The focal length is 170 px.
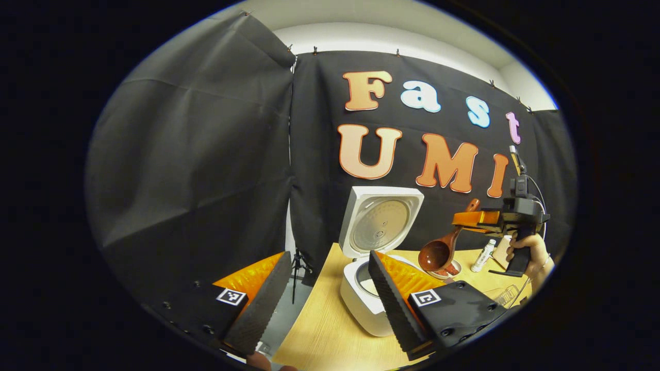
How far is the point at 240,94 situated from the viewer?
476 mm

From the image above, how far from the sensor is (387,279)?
0.310 ft

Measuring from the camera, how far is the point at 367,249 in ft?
1.52

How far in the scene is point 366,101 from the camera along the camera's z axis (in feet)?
2.54

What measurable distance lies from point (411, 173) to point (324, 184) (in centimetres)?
49.8

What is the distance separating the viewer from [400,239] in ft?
1.59

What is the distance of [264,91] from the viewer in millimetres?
609

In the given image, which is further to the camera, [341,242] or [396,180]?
[396,180]

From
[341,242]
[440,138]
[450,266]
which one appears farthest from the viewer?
[440,138]

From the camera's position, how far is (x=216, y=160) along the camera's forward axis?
1.466 ft

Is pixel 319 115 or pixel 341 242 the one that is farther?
pixel 319 115

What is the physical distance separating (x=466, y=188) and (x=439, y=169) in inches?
9.14

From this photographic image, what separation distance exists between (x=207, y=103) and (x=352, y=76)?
790 millimetres

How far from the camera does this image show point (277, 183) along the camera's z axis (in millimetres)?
835

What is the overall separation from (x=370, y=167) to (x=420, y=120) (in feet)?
1.35

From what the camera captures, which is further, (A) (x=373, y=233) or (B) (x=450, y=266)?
(B) (x=450, y=266)

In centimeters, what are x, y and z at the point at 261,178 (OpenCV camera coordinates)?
(-31.7, -4.3, 70.0)

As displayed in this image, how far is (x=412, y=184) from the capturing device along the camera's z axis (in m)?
0.80

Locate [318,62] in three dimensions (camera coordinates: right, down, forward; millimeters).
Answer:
(-83, -931, 787)

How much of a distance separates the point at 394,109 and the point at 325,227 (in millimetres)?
915

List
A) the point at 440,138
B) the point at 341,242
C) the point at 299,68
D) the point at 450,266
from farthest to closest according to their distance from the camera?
1. the point at 299,68
2. the point at 440,138
3. the point at 450,266
4. the point at 341,242

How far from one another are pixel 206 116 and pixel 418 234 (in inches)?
46.23

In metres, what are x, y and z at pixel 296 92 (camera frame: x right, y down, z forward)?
(-0.212, -0.654, 0.836)
